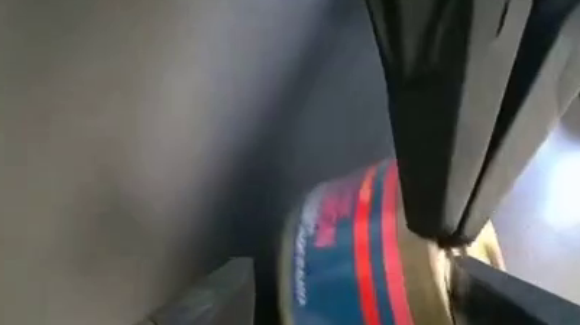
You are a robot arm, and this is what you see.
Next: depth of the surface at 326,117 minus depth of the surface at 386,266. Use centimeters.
13.0 centimetres
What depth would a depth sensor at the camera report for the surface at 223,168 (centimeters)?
18.9 centimetres
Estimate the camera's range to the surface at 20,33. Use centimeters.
18.4 centimetres
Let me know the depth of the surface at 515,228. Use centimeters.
25.4 centimetres
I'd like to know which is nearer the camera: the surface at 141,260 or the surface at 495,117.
the surface at 495,117
